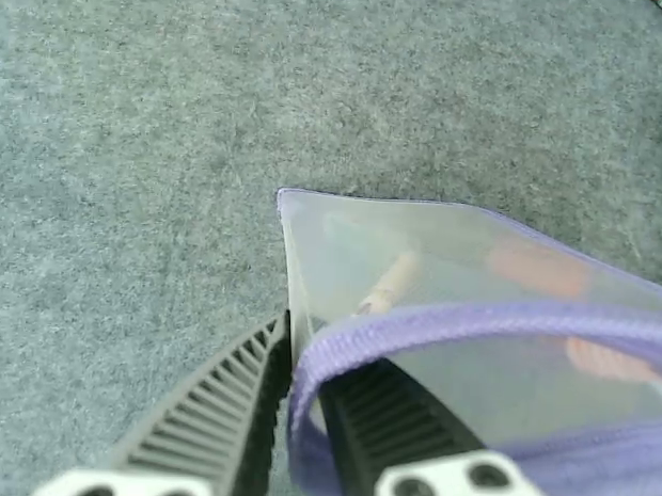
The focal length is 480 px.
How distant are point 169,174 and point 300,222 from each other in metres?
0.073

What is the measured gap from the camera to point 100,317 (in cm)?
24.0

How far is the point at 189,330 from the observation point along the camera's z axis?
245mm

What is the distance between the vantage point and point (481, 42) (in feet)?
0.903

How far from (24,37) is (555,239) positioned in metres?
0.306

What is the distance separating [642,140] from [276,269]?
0.228 m

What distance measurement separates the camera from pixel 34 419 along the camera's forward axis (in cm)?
23.3

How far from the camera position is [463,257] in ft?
0.829

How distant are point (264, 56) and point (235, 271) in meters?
0.116

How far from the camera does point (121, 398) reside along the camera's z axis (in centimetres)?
23.9

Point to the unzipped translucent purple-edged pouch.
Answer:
(451, 280)

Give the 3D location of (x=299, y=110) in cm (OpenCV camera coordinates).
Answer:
(-1.7, -7.4, 26.2)

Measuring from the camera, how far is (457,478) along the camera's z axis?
76mm

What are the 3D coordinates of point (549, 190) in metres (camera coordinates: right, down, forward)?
(0.126, -0.033, 0.283)

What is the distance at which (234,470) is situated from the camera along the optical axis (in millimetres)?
82
